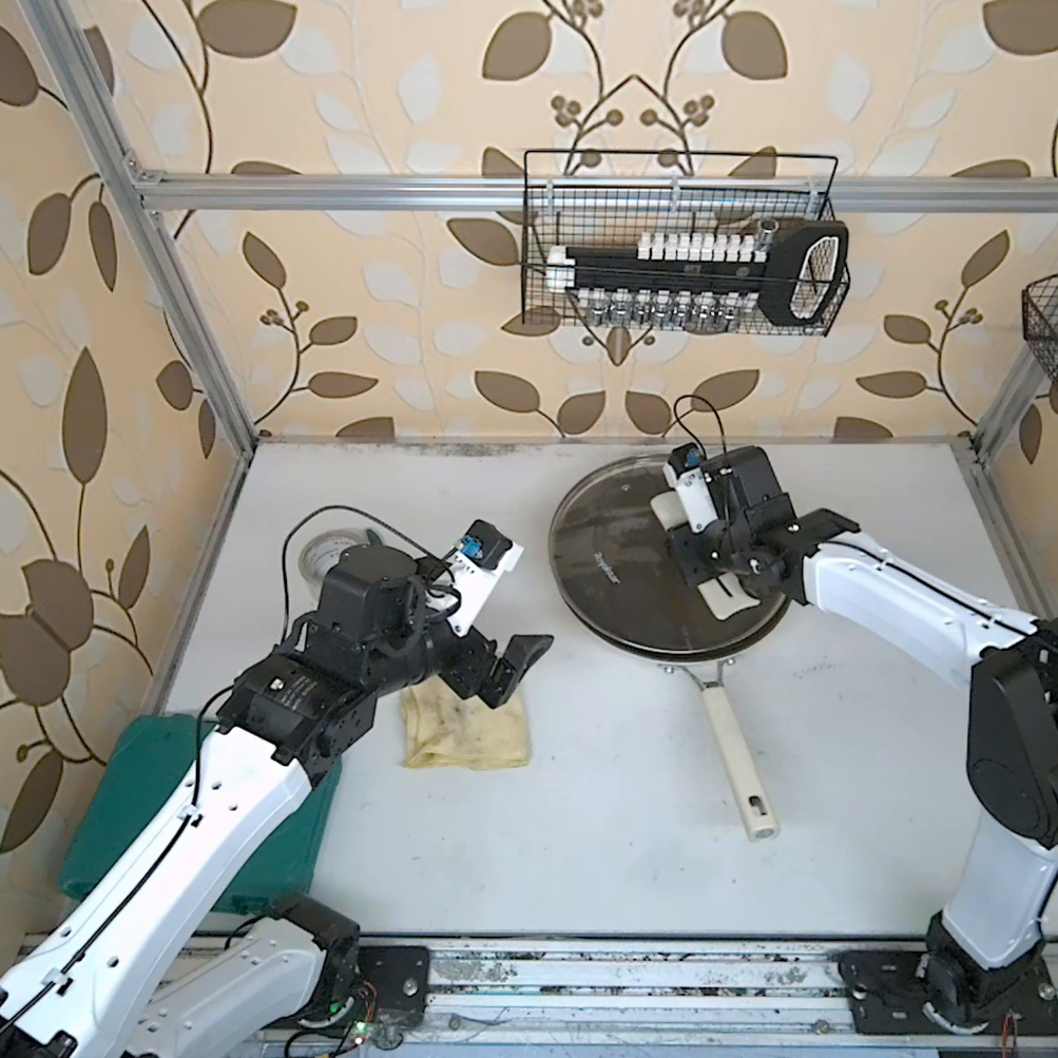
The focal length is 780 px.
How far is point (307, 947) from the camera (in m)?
0.630
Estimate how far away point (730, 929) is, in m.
0.797
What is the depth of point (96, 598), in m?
0.896
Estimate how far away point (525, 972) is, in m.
0.766
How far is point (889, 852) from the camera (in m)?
0.848
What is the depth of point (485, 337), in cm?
111.7
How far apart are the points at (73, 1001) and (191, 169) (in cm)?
87.9
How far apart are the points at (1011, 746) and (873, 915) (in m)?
0.429
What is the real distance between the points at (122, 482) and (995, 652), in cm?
92.6
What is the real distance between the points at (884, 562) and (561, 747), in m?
0.459
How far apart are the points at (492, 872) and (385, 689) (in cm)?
36.4
